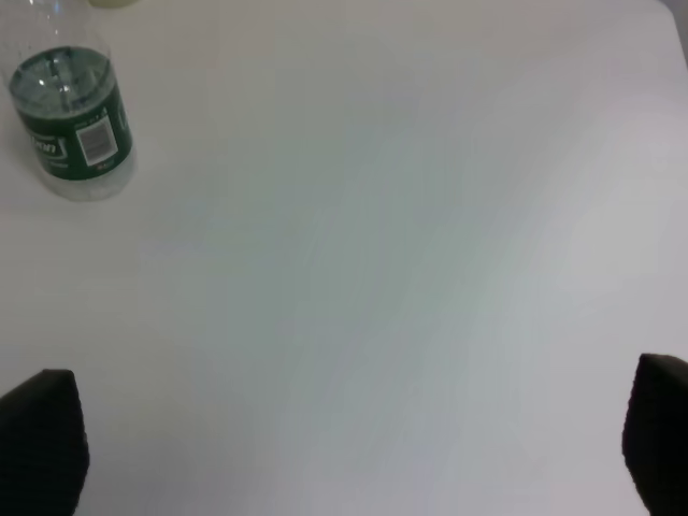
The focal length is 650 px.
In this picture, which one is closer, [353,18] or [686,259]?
[686,259]

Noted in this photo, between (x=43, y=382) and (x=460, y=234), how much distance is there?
1.159 ft

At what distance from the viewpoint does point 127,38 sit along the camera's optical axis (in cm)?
50.8

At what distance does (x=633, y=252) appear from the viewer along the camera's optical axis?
17.50 inches

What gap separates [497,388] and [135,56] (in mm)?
358

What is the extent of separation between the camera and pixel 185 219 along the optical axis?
415mm

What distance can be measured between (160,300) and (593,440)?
25.7 cm

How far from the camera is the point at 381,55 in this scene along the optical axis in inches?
21.05

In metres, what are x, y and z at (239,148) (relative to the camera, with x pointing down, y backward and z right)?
(-0.079, -0.456, -0.072)

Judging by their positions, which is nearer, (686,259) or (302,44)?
(686,259)

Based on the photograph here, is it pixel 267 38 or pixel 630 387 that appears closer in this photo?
pixel 630 387

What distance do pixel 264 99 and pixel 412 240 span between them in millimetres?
161

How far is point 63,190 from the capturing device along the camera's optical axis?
40.9cm

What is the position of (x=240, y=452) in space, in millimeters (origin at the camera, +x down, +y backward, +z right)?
(98, -334, -52)

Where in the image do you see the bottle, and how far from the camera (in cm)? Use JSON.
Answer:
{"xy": [72, 118], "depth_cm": 36.2}

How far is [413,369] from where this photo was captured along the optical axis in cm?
37.3

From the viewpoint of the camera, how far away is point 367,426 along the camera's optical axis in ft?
1.15

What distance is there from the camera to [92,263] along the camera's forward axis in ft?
1.27
